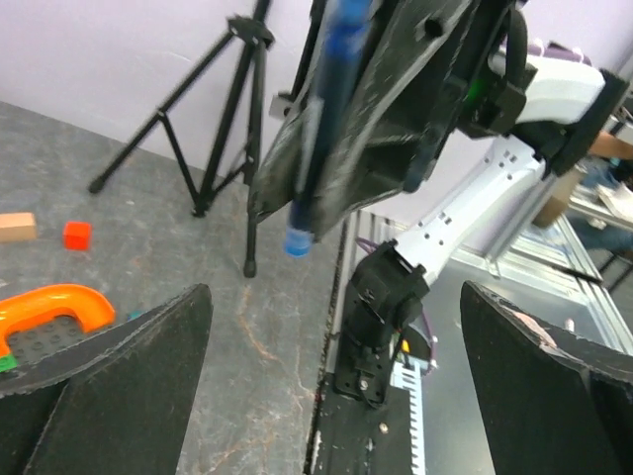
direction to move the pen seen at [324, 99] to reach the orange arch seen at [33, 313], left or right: left
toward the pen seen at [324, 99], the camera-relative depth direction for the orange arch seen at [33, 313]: closer
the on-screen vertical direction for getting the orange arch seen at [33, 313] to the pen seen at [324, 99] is up
